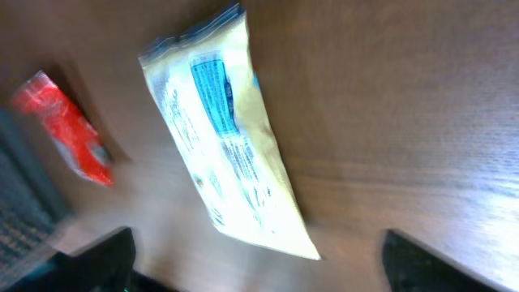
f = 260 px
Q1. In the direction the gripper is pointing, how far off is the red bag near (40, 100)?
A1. 10.8 inches.

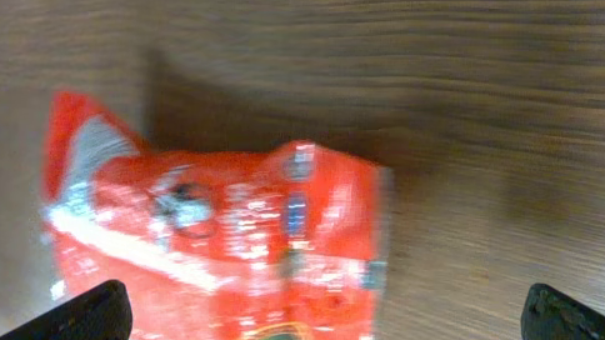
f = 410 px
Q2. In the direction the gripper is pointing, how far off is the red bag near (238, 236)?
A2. 1.4 inches.

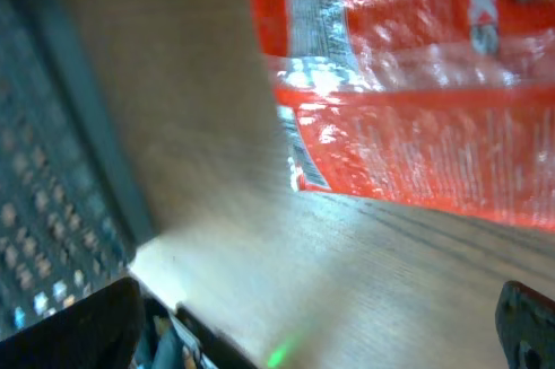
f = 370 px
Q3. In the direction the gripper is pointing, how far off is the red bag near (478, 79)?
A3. 0.8 inches.

